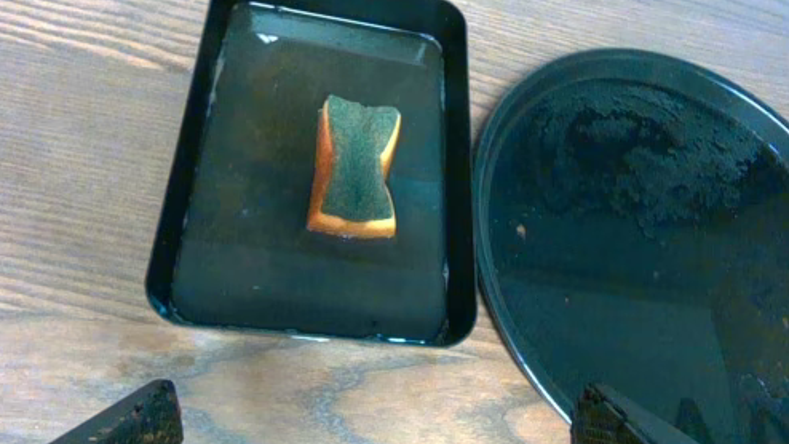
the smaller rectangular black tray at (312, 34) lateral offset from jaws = 5.1 centimeters to the left
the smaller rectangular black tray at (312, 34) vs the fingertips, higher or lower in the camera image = higher
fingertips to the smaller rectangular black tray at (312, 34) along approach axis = 35.5 centimeters
